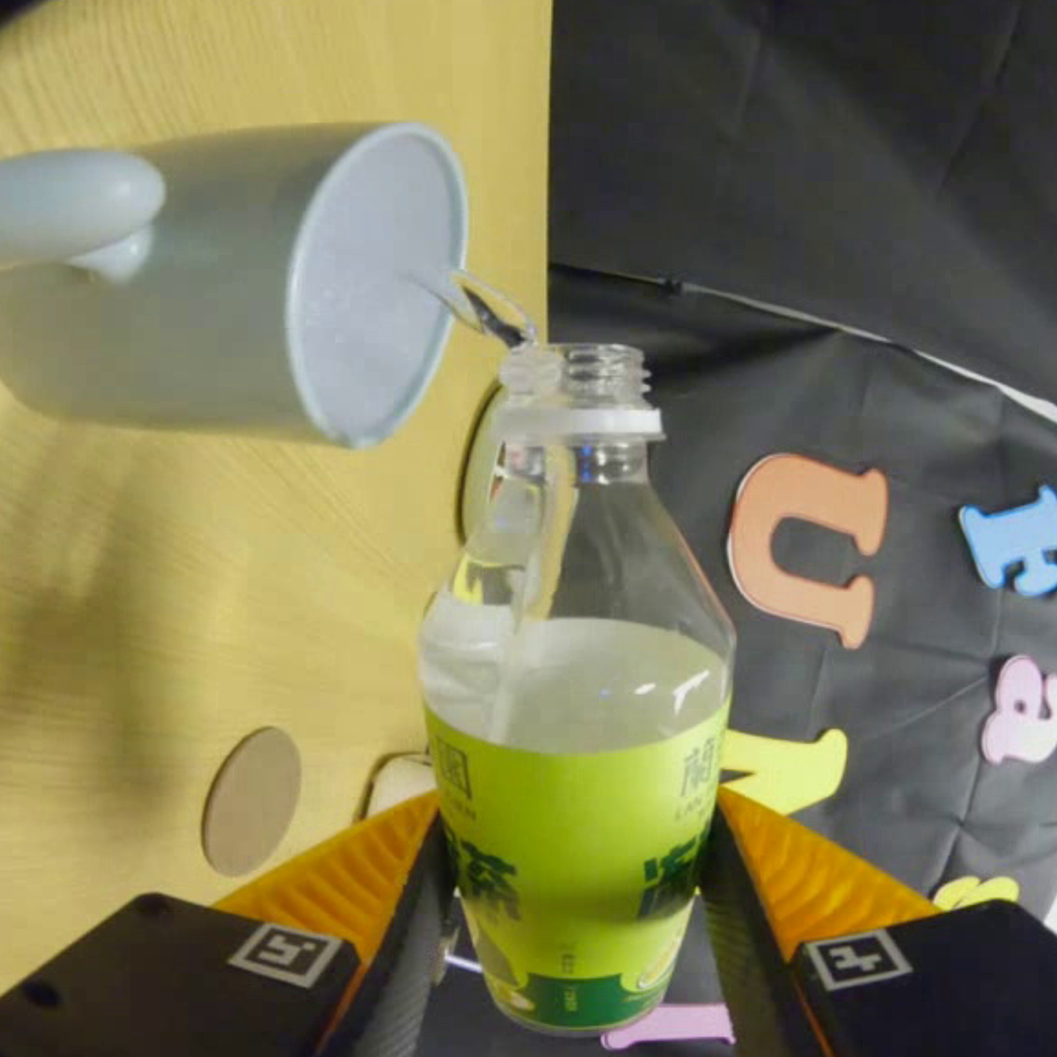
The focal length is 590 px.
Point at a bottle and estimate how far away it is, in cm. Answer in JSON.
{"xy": [574, 623], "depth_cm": 9.4}
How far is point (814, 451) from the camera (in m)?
0.919
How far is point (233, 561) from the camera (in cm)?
24.2
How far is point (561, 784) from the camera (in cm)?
8.9
